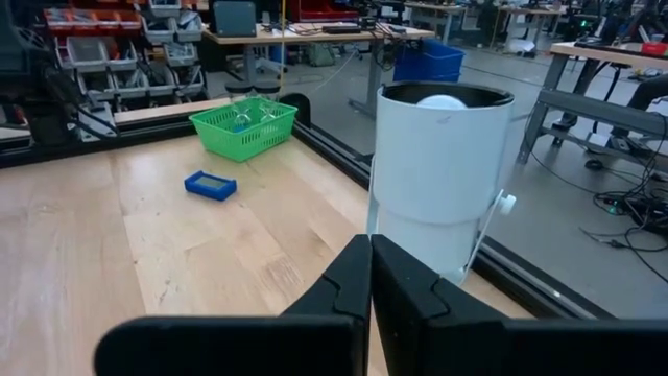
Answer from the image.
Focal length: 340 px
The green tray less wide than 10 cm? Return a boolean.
False
